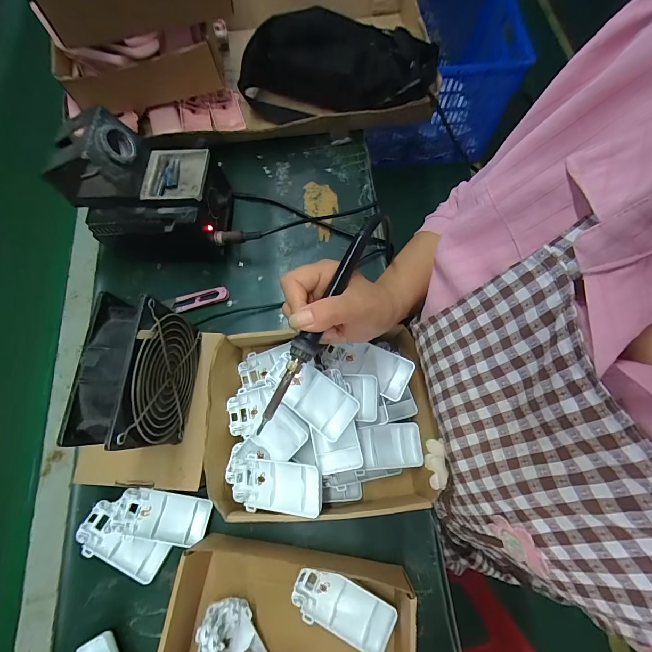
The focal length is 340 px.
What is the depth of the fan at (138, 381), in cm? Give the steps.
Edges: (150, 295), (110, 450)
True span across the view ~ 14.4 cm
Span in pixels = sqrt((150 - 110)**2 + (450 - 295)**2) = 160 px
Distance = focal length * true span / span in pixels = 340 * 14.4 / 160 = 30.6 cm
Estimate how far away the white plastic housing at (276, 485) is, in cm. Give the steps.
Edges: (232, 481), (322, 493)
True span across the view ~ 8.8 cm
Span in pixels = sqrt((322 - 232)**2 + (493 - 481)**2) = 91 px
Distance = focal length * true span / span in pixels = 340 * 8.8 / 91 = 32.9 cm
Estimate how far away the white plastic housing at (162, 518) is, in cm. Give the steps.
Edges: (113, 509), (208, 525)
True span across the view ~ 10.3 cm
Span in pixels = sqrt((208 - 113)**2 + (525 - 509)**2) = 96 px
Distance = focal length * true span / span in pixels = 340 * 10.3 / 96 = 36.5 cm
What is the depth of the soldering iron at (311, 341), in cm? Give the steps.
Edges: (384, 217), (257, 429)
True span across the view ~ 21.1 cm
Span in pixels = sqrt((384 - 257)**2 + (429 - 217)**2) = 247 px
Distance = focal length * true span / span in pixels = 340 * 21.1 / 247 = 29.0 cm
